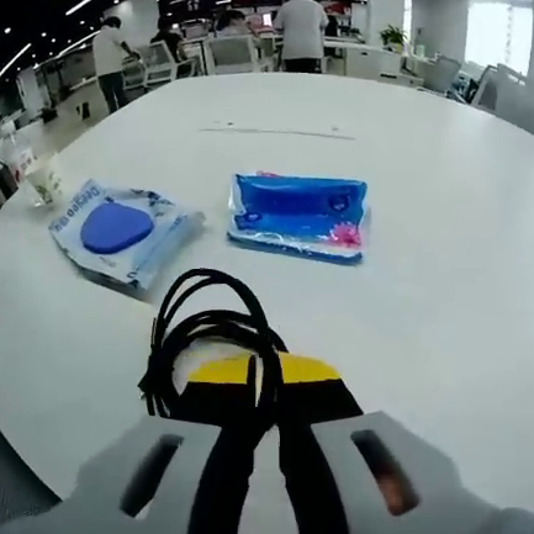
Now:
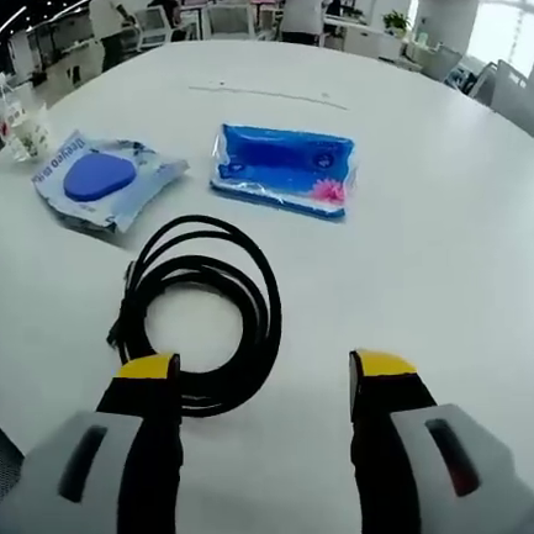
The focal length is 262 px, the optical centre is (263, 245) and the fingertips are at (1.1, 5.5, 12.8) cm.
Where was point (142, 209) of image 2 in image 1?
[162, 264]
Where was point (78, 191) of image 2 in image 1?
[96, 244]
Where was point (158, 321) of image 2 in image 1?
[185, 373]
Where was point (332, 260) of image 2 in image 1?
[353, 308]
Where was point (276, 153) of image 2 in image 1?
[292, 200]
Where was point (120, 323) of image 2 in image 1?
[148, 377]
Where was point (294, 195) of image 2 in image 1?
[312, 242]
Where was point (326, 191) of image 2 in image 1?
[343, 236]
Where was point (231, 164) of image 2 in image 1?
[247, 214]
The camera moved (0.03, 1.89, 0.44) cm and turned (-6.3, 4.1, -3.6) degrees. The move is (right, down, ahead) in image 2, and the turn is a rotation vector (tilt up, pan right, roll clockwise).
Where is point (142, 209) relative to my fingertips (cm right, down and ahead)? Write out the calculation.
Same point in image 1: (162, 264)
Lens distortion: too large to triangulate
Depth ≈ 22.8 cm
Right of the camera ≈ -11.5 cm
Down from the camera ≈ -3.4 cm
Offset = (right, down, depth) - fingertips = (-11.5, -3.4, 22.8) - (1.1, 5.5, 12.8) = (-12.6, -8.9, 10.0) cm
Would closing now pinch that exact spot? no
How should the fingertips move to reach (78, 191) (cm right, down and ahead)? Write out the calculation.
Same point in image 1: (96, 244)
Lens distortion: too large to triangulate
Depth ≈ 22.8 cm
Right of the camera ≈ -20.1 cm
Down from the camera ≈ -5.8 cm
Offset = (right, down, depth) - fingertips = (-20.1, -5.8, 22.8) - (1.1, 5.5, 12.8) = (-21.2, -11.3, 10.0) cm
Would closing now pinch that exact spot? no
